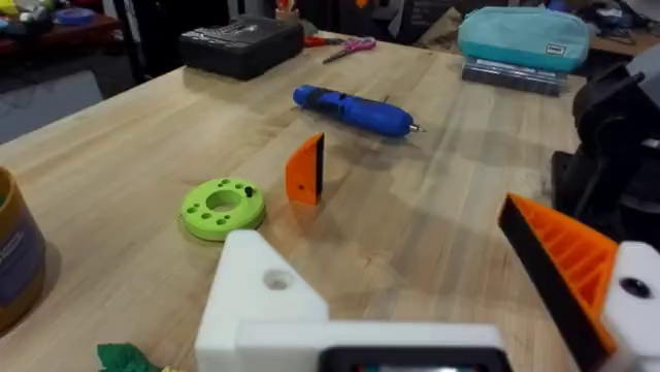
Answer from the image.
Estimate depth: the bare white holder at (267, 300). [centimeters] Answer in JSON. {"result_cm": 12.1}
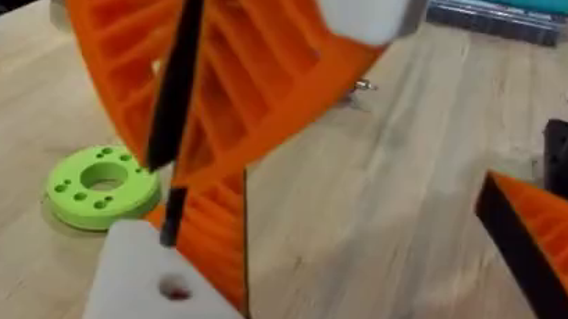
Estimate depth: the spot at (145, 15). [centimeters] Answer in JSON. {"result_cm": 13.1}
